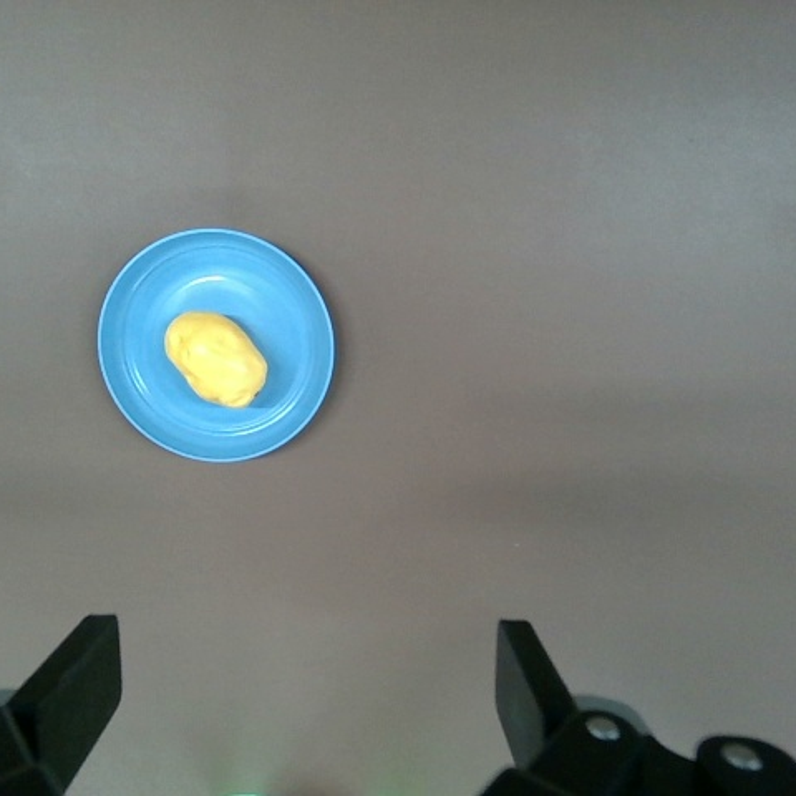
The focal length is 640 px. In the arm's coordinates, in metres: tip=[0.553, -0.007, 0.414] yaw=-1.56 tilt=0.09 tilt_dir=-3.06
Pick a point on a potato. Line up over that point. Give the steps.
Potato: pixel (216, 355)
Going straight down, the gripper lands at: (335, 373)
Error right in the image ≈ -0.094 m
Error up in the image ≈ 0.025 m
Image right, in the arm's axes = (cos(yaw), sin(yaw)) = (cos(-1.56), sin(-1.56)) = (0.011, -1.000)
Image up, in the arm's axes = (-sin(yaw), cos(yaw)) = (1.000, 0.011)
Move = error right * image right + error up * image up = -0.094 * (0.011, -1.000) + 0.025 * (1.000, 0.011) = (0.024, 0.094) m
Goal = tip + move = (0.553, -0.007) + (0.024, 0.094) = (0.577, 0.087) m
Length of the move = sqrt(0.024^2 + 0.094^2) = 0.097 m
Lined up to begin with (within 0.02 m)? 0.097 >= 0.02, so no
